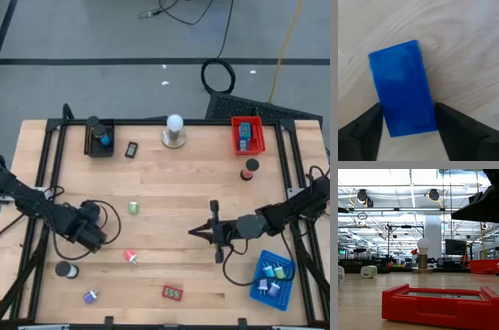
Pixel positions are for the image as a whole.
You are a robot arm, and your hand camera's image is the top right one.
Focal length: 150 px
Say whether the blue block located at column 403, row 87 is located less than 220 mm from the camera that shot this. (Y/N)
Y
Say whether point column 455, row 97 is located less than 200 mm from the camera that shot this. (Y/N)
Y
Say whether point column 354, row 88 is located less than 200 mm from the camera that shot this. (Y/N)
Y
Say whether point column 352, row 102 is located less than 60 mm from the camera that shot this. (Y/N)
N
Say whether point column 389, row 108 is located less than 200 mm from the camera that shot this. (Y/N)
Y
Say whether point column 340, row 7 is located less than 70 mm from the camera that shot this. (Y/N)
N
